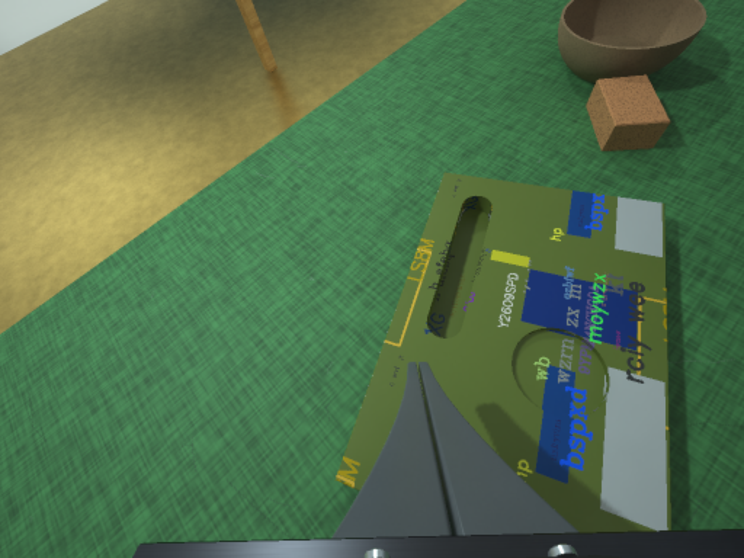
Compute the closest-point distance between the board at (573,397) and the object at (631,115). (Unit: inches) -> 2
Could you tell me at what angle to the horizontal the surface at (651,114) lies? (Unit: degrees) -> 1
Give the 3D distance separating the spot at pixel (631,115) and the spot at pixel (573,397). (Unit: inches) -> 7
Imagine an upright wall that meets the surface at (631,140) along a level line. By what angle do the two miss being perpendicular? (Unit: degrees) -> 90
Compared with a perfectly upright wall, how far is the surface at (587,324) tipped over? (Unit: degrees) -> 90
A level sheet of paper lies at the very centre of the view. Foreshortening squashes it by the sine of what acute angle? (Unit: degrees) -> 60
